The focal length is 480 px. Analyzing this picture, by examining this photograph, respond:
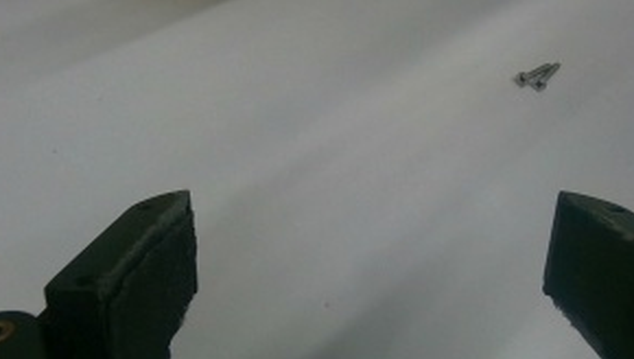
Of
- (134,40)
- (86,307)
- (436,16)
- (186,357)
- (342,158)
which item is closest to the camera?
(86,307)

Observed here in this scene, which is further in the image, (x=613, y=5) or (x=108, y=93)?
(x=613, y=5)

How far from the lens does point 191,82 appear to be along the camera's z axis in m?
0.22

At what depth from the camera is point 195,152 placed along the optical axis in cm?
20.1

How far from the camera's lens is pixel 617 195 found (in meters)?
0.21

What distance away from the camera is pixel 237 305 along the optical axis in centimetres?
17.1

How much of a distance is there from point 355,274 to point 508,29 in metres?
0.17

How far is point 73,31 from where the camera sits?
0.23 metres

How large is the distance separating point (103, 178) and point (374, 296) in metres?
0.12

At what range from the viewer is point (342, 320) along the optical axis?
0.561 ft

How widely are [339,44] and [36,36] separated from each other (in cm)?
14.2

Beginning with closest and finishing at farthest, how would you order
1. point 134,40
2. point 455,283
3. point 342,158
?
point 455,283, point 342,158, point 134,40

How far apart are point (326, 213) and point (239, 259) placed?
0.129ft

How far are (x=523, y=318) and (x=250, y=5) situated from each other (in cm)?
19.4

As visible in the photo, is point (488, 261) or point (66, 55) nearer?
point (488, 261)

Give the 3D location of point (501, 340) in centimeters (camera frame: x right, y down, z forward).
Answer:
(6.8, 5.9, 17.1)

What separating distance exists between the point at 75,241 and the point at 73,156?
0.04 m

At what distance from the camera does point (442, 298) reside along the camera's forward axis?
0.18 metres

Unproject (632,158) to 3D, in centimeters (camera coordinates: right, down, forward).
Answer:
(15.1, -1.0, 22.1)

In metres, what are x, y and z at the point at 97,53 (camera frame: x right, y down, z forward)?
(-0.101, -0.058, 0.221)

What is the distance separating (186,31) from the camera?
0.765ft

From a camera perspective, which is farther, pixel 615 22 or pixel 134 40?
pixel 615 22

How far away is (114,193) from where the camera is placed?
18.8cm
